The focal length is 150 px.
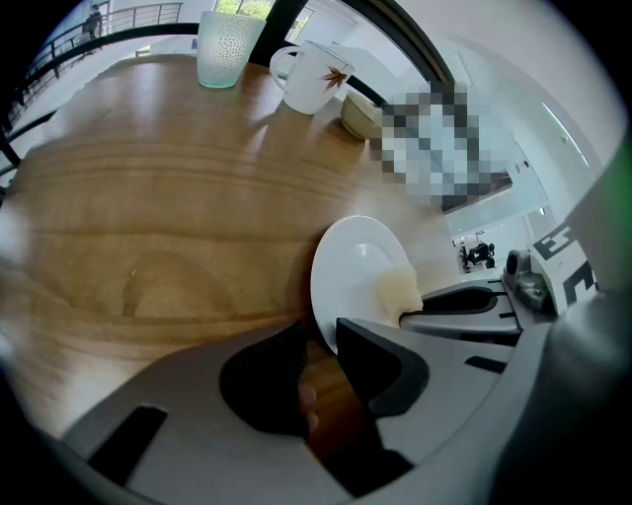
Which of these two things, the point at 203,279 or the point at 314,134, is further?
the point at 314,134

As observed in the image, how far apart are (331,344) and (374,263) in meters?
0.10

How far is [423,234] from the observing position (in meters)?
0.27

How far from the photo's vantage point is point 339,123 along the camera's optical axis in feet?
0.72

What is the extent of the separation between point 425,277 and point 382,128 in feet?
0.88

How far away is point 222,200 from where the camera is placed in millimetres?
97

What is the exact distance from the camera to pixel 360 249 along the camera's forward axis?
15.1 centimetres

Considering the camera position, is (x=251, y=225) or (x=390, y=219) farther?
(x=390, y=219)

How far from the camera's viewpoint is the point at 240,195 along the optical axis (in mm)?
105

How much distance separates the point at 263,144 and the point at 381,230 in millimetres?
161

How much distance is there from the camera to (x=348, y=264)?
13.7 centimetres

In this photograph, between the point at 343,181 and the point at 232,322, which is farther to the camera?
the point at 343,181

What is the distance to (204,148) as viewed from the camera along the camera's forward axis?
0.314ft

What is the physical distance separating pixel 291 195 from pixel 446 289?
0.20m

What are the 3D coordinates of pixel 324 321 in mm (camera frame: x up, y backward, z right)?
(-52, -104, 5)

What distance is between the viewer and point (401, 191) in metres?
0.27

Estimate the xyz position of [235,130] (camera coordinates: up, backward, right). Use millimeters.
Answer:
(121, -114, -83)

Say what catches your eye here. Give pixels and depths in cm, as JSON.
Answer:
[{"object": "sponge", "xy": [399, 289], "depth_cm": 13.4}]
